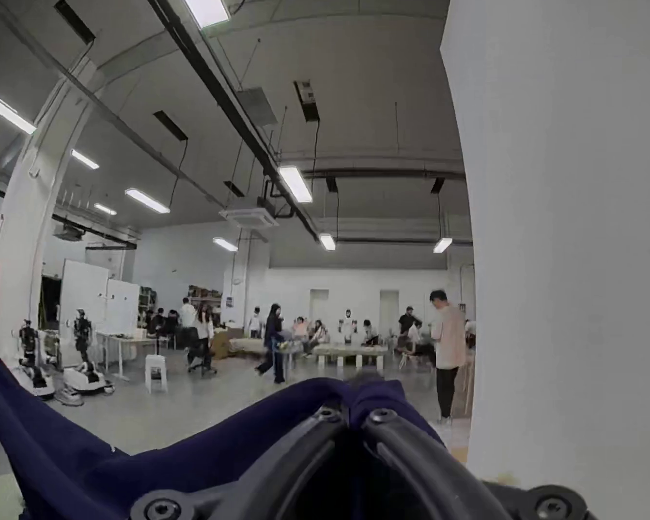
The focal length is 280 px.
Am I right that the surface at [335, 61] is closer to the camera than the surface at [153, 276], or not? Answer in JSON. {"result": true}
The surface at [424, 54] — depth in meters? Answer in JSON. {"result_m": 3.52}
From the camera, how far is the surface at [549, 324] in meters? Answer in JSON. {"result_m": 0.51}
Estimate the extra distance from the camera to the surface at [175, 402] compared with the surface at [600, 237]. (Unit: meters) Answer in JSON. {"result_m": 2.89}
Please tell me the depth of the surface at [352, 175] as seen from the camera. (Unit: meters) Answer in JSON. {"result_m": 4.53}
